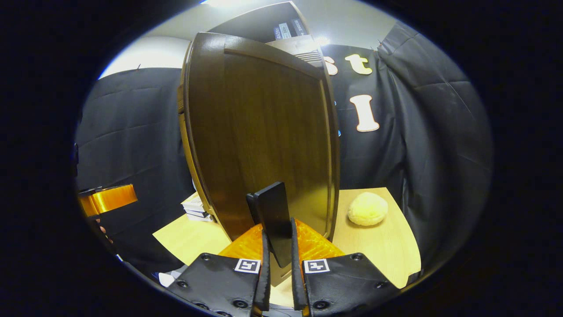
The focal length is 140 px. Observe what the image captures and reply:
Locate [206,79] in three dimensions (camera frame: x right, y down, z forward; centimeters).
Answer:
(-6.2, -7.6, 8.4)

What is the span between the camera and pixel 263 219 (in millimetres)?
107

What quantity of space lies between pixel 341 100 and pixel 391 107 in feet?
1.357

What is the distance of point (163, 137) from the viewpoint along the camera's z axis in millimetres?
786

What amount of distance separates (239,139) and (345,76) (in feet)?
3.643

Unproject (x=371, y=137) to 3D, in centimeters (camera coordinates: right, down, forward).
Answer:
(58.4, -18.5, 77.8)

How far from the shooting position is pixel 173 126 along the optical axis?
2.644 feet

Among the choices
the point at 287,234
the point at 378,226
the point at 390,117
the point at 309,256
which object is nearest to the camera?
the point at 309,256

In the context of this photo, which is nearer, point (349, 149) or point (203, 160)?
point (203, 160)

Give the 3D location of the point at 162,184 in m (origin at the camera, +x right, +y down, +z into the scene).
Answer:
(-0.943, 0.201, 0.800)

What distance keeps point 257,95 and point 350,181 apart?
882 mm

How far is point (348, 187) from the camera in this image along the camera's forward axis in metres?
0.846

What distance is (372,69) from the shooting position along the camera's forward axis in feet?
2.477

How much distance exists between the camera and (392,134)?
75.4cm

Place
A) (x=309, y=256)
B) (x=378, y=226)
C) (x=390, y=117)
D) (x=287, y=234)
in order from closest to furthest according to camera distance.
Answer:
1. (x=309, y=256)
2. (x=287, y=234)
3. (x=378, y=226)
4. (x=390, y=117)

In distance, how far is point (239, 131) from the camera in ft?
0.379

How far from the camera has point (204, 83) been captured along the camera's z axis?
8.4 centimetres

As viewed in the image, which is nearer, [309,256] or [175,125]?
[309,256]

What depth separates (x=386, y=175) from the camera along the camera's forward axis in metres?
0.803

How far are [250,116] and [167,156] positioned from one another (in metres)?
1.087

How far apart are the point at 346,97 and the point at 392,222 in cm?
87.1

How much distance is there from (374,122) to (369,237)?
2.581ft

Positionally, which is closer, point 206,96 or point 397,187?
point 206,96
